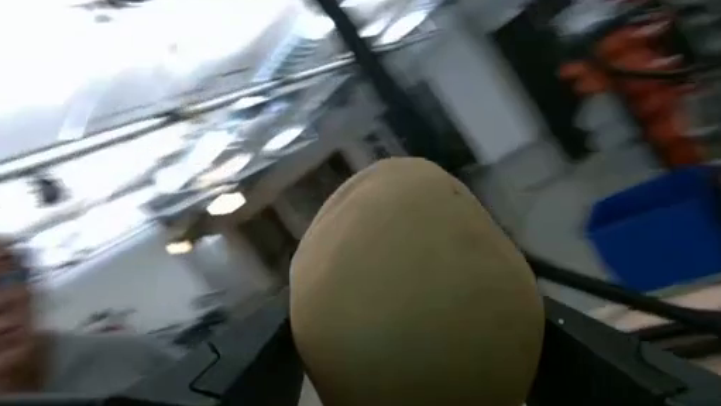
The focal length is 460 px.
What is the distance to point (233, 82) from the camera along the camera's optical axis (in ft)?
14.682

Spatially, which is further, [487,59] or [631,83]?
[487,59]

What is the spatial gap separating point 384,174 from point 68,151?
14.303 feet

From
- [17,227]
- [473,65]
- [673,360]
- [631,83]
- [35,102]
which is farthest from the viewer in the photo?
[473,65]

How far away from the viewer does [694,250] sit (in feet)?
6.593

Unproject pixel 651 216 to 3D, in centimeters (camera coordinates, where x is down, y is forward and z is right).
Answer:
(6.3, 210.1, 134.9)

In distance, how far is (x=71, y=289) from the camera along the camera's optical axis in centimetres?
388.0

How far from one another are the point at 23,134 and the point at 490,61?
4042mm

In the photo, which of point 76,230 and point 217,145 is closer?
point 76,230

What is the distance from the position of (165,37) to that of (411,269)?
4009mm

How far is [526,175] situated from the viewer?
4.571 meters

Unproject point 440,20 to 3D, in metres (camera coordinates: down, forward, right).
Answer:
(-1.820, 4.627, 0.802)

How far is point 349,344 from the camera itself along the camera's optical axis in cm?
7.6

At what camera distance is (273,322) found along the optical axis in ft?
0.268

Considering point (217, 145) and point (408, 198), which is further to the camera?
point (217, 145)

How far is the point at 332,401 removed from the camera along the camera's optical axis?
7.9cm

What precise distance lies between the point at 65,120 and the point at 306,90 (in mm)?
2524

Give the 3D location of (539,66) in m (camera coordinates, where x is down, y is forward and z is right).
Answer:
(-1.188, 4.034, 1.568)

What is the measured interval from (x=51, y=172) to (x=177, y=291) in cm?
142.9

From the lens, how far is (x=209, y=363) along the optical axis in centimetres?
6.6

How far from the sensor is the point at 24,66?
3.014m

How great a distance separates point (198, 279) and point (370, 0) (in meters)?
3.031

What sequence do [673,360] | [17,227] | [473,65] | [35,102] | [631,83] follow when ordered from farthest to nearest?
1. [473,65]
2. [17,227]
3. [35,102]
4. [631,83]
5. [673,360]
